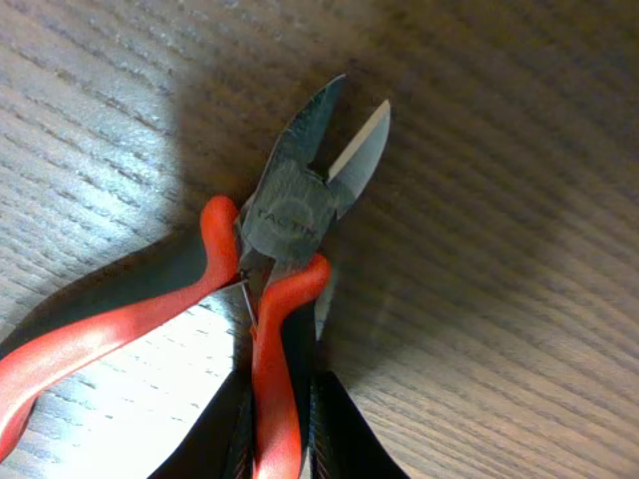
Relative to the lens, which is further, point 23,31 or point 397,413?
point 397,413

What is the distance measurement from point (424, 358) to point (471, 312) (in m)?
0.015

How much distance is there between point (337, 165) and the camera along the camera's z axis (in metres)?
0.072

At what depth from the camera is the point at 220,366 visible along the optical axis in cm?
9.1

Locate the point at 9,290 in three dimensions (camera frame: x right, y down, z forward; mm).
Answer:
(-61, 10, 80)

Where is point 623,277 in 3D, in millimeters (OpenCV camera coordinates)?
(59, 7, 88)

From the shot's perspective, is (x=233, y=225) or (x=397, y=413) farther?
(x=397, y=413)

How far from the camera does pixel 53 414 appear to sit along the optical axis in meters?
0.095

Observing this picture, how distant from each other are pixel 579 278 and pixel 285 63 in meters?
0.069

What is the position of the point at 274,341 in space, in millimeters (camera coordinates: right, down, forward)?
(-8, 19, 80)

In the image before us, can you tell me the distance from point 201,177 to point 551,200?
6.2 cm

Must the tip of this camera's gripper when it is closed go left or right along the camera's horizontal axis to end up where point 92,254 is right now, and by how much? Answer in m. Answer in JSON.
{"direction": "left", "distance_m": 0.035}

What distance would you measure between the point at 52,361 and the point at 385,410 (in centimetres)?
7.2

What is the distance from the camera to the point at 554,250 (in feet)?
0.278

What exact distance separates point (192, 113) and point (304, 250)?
0.029 metres

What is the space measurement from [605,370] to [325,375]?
0.063 metres

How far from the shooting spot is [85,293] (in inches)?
3.11

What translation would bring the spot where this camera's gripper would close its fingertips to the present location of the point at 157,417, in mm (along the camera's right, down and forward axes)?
(-29, 7, 2)

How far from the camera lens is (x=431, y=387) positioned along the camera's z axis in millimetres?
99

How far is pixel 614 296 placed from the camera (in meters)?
0.090

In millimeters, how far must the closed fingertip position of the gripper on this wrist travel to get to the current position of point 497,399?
49

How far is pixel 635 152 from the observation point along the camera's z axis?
77 millimetres

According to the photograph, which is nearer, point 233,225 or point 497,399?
point 233,225

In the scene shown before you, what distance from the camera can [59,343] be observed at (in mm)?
79
